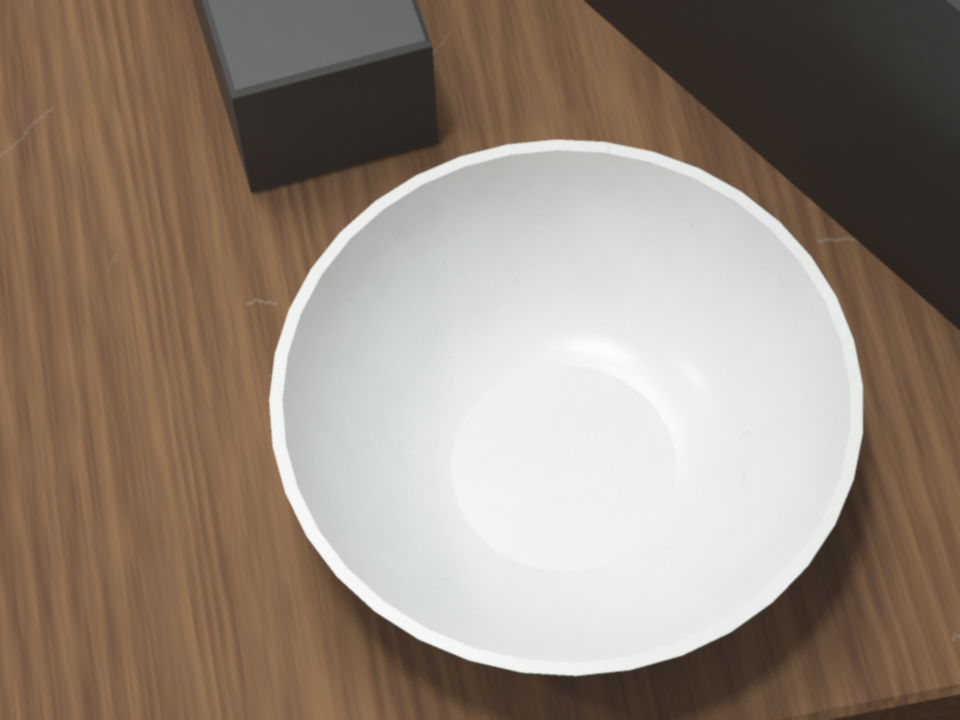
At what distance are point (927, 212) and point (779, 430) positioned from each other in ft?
0.220

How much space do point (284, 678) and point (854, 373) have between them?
15.9 centimetres

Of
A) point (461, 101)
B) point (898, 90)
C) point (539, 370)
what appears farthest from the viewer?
point (461, 101)

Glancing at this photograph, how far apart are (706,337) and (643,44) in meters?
0.098

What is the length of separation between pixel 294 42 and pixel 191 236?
0.066 meters

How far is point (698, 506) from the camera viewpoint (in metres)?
0.620

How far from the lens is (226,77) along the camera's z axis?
62.8 centimetres

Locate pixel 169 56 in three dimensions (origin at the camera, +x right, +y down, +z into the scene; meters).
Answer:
(-0.087, -0.085, 0.690)

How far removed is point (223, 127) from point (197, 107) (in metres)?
0.010

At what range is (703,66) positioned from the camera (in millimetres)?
664

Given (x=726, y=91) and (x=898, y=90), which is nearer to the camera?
(x=898, y=90)

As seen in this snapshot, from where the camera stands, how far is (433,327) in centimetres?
63.5

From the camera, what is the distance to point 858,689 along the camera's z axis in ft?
1.979

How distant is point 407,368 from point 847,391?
11.5 cm

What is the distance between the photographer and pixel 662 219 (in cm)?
62.7

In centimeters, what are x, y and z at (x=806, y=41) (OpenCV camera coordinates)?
(8.1, -7.9, 61.1)

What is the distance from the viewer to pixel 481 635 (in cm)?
58.7

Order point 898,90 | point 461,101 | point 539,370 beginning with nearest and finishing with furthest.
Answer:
point 898,90 → point 539,370 → point 461,101

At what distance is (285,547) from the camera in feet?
2.043

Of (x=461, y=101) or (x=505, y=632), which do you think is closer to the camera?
(x=505, y=632)

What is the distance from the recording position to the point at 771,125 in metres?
0.655

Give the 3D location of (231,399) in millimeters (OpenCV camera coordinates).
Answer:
(-65, 10, 642)

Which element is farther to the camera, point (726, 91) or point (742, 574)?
point (726, 91)
